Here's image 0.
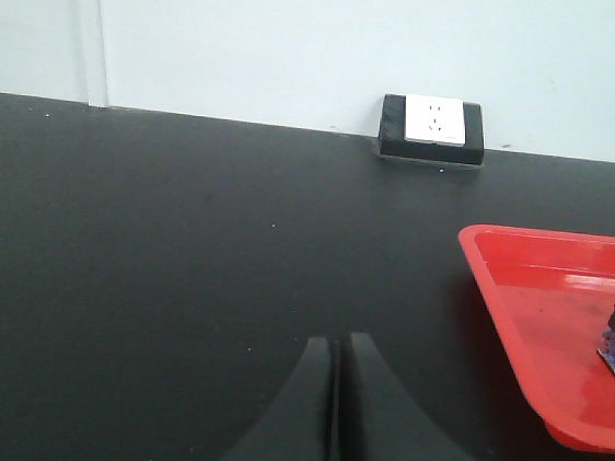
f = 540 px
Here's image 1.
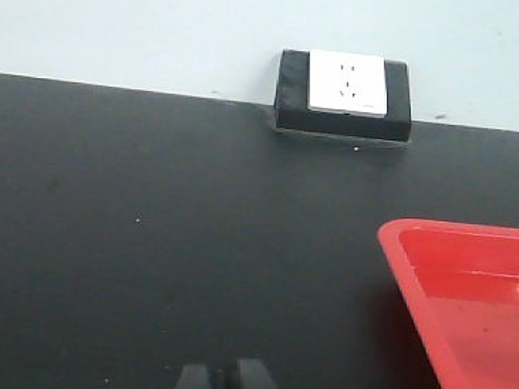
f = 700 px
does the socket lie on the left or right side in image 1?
right

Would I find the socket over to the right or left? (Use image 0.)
right

